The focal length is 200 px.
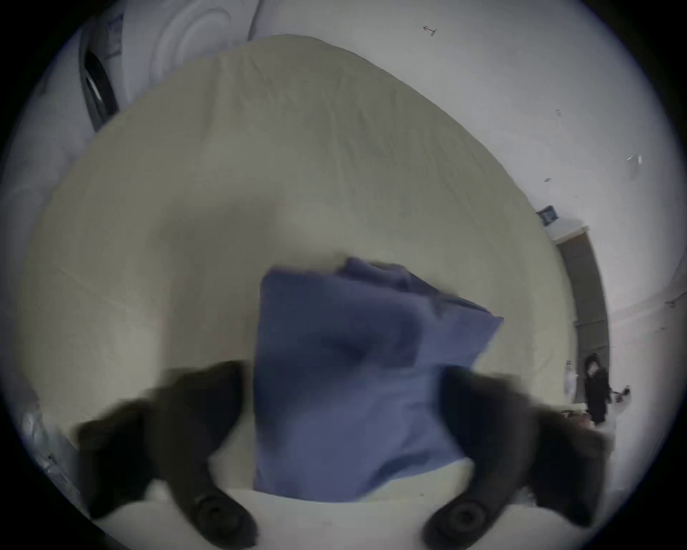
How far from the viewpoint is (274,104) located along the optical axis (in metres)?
0.22

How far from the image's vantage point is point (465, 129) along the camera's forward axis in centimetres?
52.7

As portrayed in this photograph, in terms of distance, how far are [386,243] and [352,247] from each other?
0.125 feet

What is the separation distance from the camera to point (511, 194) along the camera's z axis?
0.43 m

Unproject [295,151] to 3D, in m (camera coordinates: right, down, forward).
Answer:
(-0.055, -0.141, 0.198)

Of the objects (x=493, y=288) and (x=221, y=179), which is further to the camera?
(x=493, y=288)

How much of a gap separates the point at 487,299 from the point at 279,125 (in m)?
0.35

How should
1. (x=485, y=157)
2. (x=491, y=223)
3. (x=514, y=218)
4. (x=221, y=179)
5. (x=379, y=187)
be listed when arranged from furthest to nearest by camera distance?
(x=485, y=157) → (x=514, y=218) → (x=491, y=223) → (x=379, y=187) → (x=221, y=179)

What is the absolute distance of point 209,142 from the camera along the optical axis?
0.17 meters

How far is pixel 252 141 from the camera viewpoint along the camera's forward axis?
0.609 ft

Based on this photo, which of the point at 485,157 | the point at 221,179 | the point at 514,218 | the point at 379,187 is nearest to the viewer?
the point at 221,179

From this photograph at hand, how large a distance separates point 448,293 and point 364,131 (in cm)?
25.4

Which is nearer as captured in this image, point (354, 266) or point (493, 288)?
point (354, 266)

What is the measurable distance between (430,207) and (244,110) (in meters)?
0.29

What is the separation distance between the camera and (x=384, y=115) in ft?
0.99

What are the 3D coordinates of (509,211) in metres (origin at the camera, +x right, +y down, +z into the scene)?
(0.395, -0.154, 0.364)

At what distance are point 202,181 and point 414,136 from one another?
0.35 m

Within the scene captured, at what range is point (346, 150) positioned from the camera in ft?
0.74

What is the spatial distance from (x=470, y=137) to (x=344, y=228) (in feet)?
2.26

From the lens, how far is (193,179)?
0.15 meters

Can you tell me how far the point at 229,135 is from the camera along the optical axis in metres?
0.18

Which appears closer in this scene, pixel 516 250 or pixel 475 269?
pixel 475 269

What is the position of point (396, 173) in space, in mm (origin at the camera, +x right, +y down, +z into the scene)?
(69, -134, 240)
